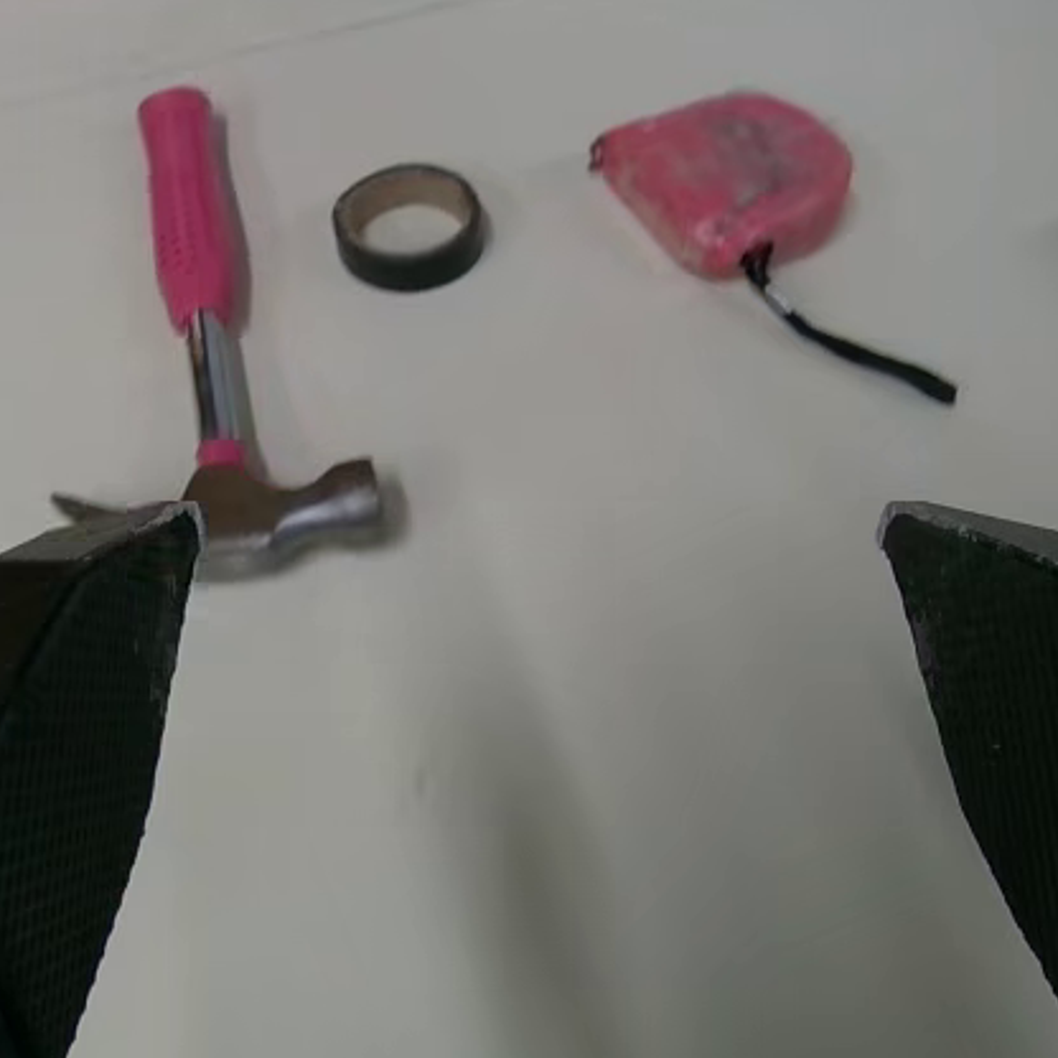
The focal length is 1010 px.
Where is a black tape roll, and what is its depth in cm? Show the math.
Pixel: (398, 186)
Edges: (334, 228), (484, 228)
Span in pixels = 484 - 334 = 150 px
Physical span: about 4.1 cm
Depth = focal length * physical span / span in pixels = 1010 * 4.1 / 150 = 27.6 cm
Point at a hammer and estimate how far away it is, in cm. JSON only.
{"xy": [258, 525], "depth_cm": 21.9}
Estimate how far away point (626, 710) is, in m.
0.20
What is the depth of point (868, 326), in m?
0.25
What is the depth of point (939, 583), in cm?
9.3
